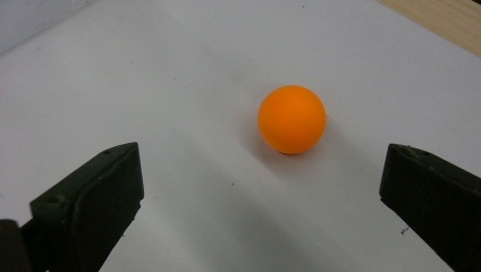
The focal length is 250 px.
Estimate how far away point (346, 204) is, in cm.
14.5
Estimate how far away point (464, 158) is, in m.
0.158
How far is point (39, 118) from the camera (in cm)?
16.5
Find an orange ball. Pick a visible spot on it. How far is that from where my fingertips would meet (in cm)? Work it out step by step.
Where the fingertips would meet: pixel (259, 150), depth: about 11.2 cm
Orange ball: pixel (292, 119), depth: about 13.0 cm
Forward = object depth - fingertip depth = 13.0 - 11.2 = 1.8 cm
Right of the fingertips: about 1.9 cm
Down from the fingertips: about -1.5 cm
Straight-line distance = sqrt(forward^2 + right^2 + down^2) = sqrt(1.8^2 + 1.9^2 + (-1.5)^2) = 3.0 cm
